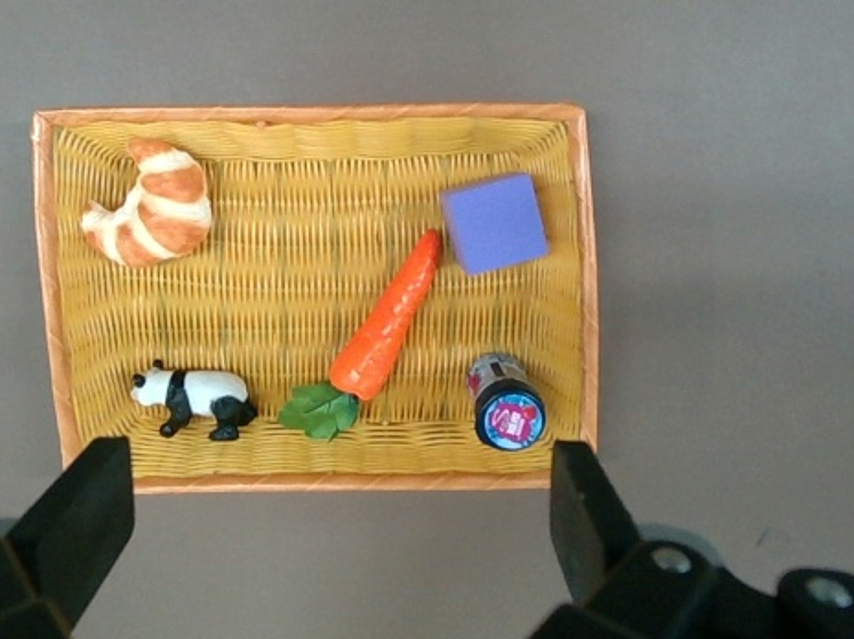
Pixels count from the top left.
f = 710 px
Q1. Report fingertip-to-basket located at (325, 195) range. Reply in plain English.
A1. 0.412 m.

Q2. How far forward until the jaws are level with the panda? Reply in plain English.
A2. The panda: 0.371 m.

Q3. If the hand keeps moving straight where it points, how far until the fingertips are level with the small jar? Reply in plain English.
A3. Close to 0.321 m.

Q4. Say whether the panda is left of the gripper.
A4. Yes

Q5. Where is the small jar left-right relative to the gripper fingers, and how far? Reply in plain English.
A5. 0.095 m to the right.

